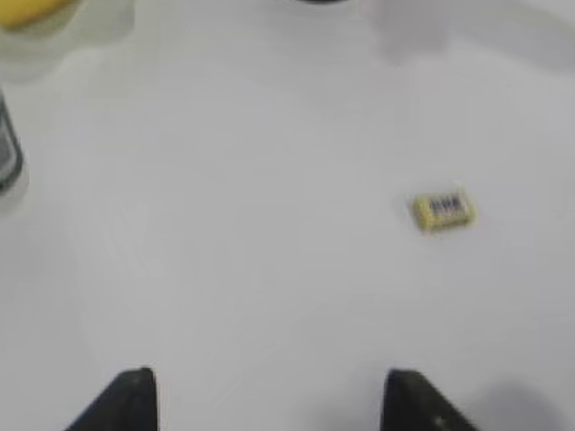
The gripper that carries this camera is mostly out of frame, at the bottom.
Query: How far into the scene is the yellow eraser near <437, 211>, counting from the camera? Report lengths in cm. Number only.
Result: 43.4
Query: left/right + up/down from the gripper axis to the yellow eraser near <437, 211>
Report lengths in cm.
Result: 10.6 to the right / 7.3 down
